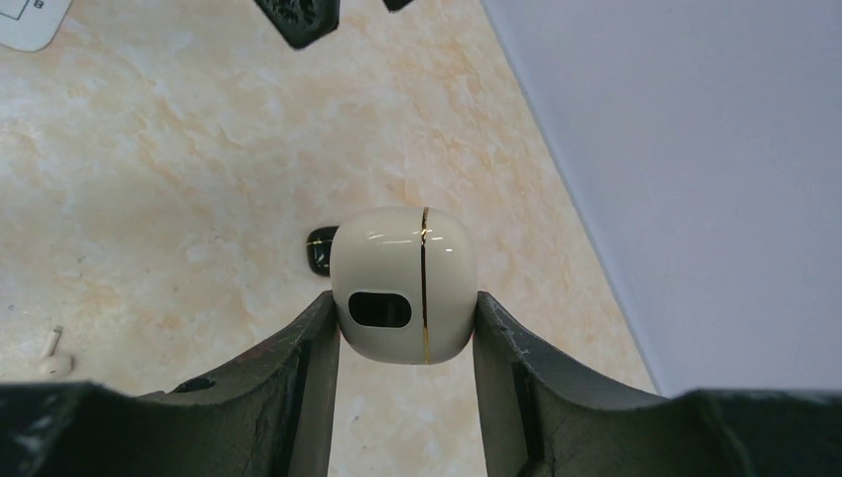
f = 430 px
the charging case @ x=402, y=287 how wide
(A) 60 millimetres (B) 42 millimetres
(B)
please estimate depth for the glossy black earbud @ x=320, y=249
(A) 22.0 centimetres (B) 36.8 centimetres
(B)
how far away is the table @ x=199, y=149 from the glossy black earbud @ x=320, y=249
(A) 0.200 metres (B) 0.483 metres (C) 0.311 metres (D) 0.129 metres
(D)
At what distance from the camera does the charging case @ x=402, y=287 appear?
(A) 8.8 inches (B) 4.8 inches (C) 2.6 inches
(B)
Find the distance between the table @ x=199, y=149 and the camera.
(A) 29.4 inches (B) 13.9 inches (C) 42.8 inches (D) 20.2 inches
(B)
